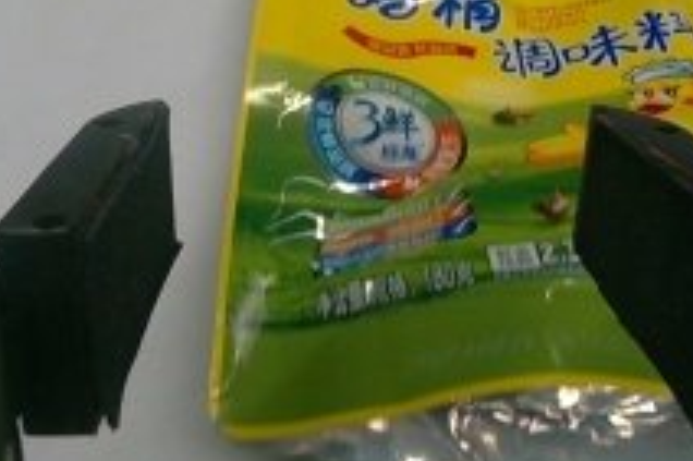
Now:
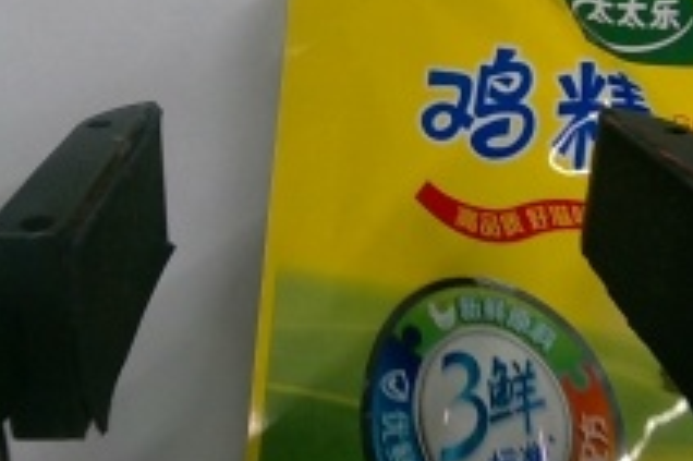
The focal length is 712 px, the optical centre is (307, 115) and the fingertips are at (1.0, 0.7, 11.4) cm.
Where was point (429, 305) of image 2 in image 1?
[348, 78]
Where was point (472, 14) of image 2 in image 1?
out of view
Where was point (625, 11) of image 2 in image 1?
out of view
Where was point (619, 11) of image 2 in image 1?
out of view
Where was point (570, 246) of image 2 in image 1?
[440, 62]
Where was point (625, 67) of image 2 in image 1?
out of view
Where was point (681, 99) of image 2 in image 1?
out of view
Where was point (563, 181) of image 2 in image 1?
[439, 32]
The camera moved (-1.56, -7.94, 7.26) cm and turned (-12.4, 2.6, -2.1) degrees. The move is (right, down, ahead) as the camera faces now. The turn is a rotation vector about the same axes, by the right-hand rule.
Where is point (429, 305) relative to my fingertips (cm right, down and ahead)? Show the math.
Same point in image 1: (348, 78)
Lens distortion: small
Without the rotation = (348, 78) rotated by (12.4, -2.6, 2.1) degrees = (321, -80)
Disparity in y = -80 - 305 = -385 px
Pixels from centre = -80 - 115 = -195 px
Depth = (focal length · move down - pixels from centre · move ahead) / disparity = (712 · (-7.94) - (-195) · 7.26) / (-385) = (-5653.28 - (-1415.7)) / (-385) = -4237.58 / (-385) = 11.0 cm
Right of the camera = (x - centre x) · depth / focal length = (429 - 307) · 11.0 / 712 = 1.9 cm
Down from the camera = (y - centre y) · depth / focal length = (305 - 115) · 11.0 / 712 = 2.9 cm
From the fingertips = (right, down, depth) - fingertips = (1.9, 2.9, 11.0) - (1.0, 0.7, 11.4) = (0.9, 2.2, -0.4) cm
Is that point where the fingertips would close? no
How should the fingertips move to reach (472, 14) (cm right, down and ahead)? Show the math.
Same point in image 1: out of view, so can't triangulate
Depth ≈ 13.6 cm
Right of the camera = (x - centre x) · depth / focal length = (472 - 307) · 13.6 / 712 = 3.2 cm
Down from the camera = (y - centre y) · depth / focal length = (14 - 115) · 13.6 / 712 = -1.9 cm
From the fingertips = (right, down, depth) - fingertips = (3.2, -1.9, 13.6) - (1.0, 0.7, 11.4) = (2.2, -2.6, 2.2) cm
Is that point where the fingertips would close? no
